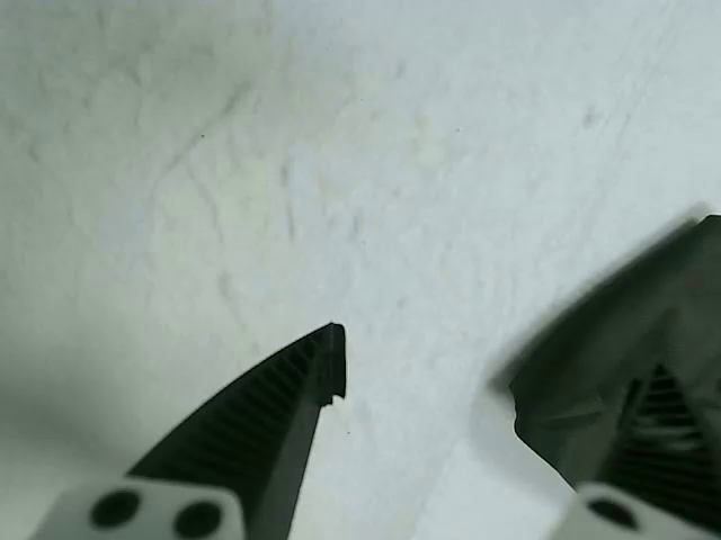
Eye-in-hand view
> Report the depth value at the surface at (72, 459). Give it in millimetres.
about 253 millimetres
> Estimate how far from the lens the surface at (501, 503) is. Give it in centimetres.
about 27.6 centimetres
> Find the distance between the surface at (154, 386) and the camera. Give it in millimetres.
about 252 millimetres
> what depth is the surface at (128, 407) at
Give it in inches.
about 9.9 inches
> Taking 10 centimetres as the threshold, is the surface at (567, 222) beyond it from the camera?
yes
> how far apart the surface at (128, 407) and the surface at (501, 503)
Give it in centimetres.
about 20.0 centimetres
